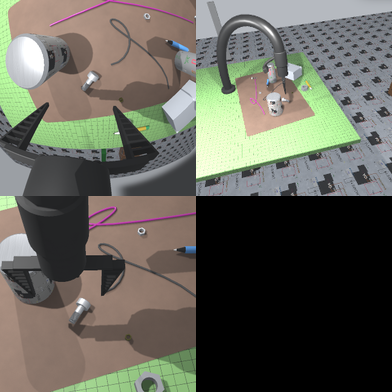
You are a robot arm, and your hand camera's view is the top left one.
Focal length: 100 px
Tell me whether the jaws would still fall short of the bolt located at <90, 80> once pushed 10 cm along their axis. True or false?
False
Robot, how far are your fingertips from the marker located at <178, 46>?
The distance separating the marker located at <178, 46> from the fingertips is 26.2 cm.
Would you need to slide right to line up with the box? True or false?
True
